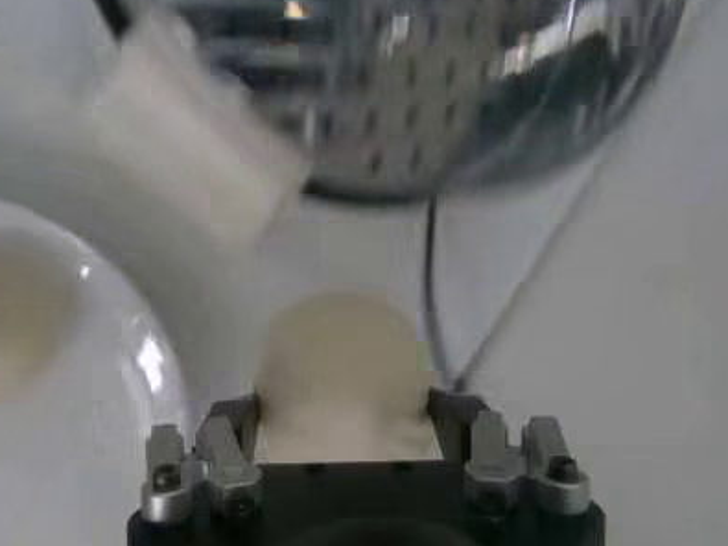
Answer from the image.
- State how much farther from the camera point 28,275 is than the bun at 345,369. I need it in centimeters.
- Around 13.6 cm deeper.
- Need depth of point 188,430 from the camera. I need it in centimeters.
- 41.7 cm or so.
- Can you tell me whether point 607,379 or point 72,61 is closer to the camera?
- That's point 72,61.
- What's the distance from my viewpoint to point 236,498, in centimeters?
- I'd say 15.1 cm.
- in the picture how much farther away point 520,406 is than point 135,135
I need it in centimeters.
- It's 32.2 cm farther away.
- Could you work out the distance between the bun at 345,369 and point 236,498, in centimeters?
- I'd say 8.9 cm.
